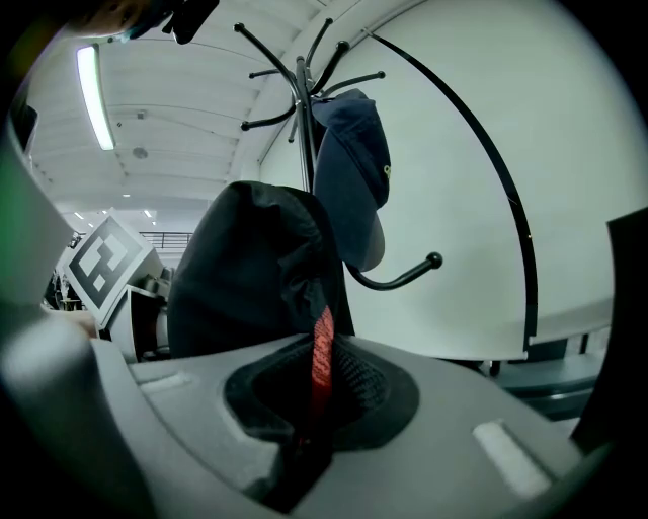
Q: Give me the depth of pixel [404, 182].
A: It's 17.7 in away.
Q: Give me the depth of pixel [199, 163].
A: It's 68.2 in away.
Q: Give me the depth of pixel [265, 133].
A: It's 52.6 in away.
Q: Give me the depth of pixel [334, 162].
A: It's 4.4 in away.
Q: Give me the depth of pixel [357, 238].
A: It's 5.6 in away.
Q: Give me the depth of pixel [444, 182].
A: It's 13.9 in away.
